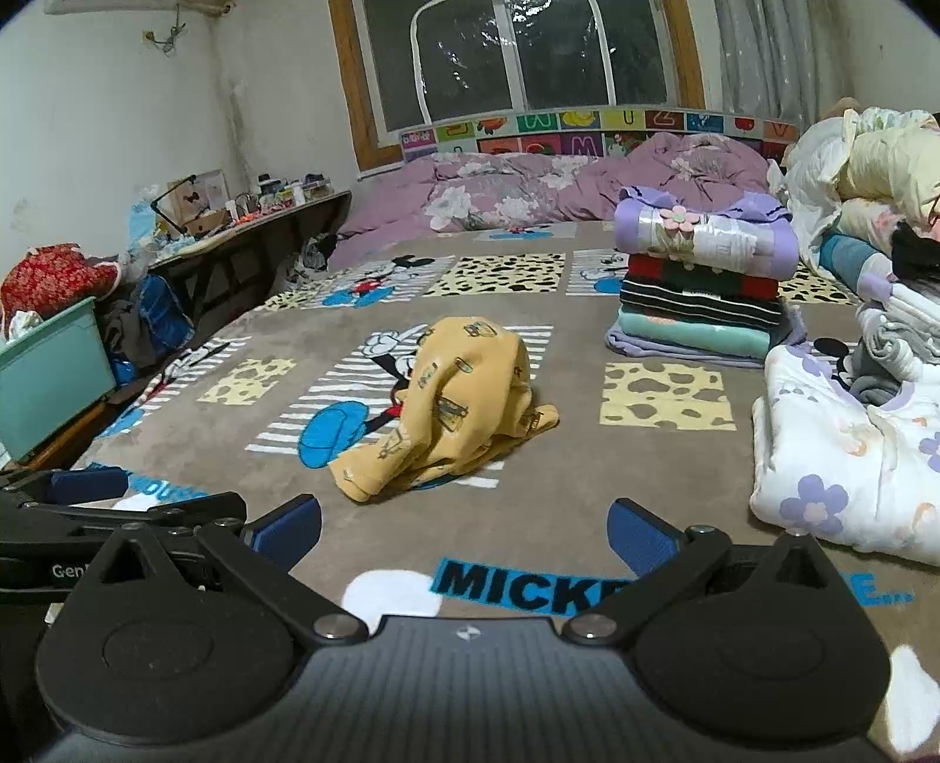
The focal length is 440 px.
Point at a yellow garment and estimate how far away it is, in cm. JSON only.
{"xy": [468, 409], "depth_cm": 35.2}
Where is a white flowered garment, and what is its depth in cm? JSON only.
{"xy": [817, 435], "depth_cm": 23.7}
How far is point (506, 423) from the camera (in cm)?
37.5
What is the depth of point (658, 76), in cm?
127.2
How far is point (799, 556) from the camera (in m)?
0.067
